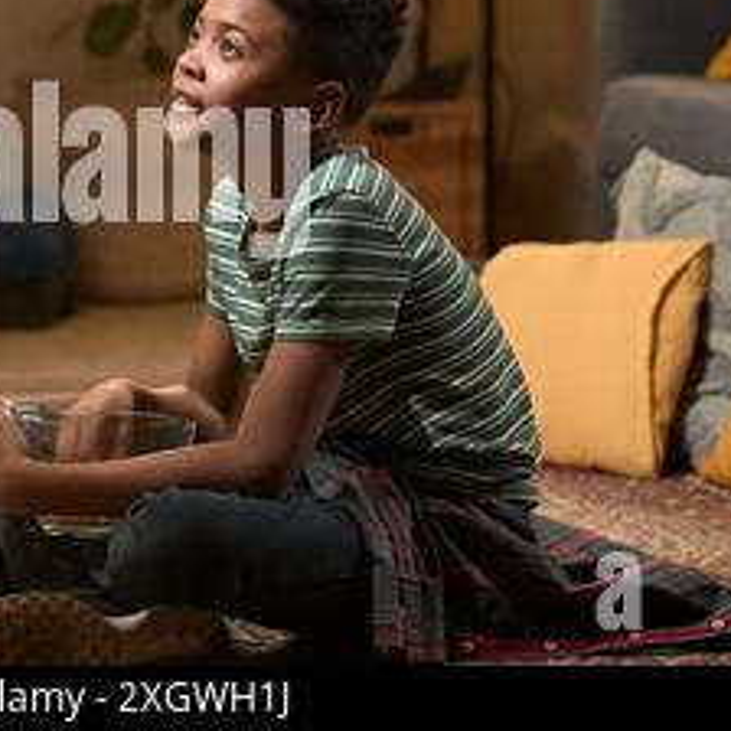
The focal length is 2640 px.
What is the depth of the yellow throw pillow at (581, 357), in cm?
315.8
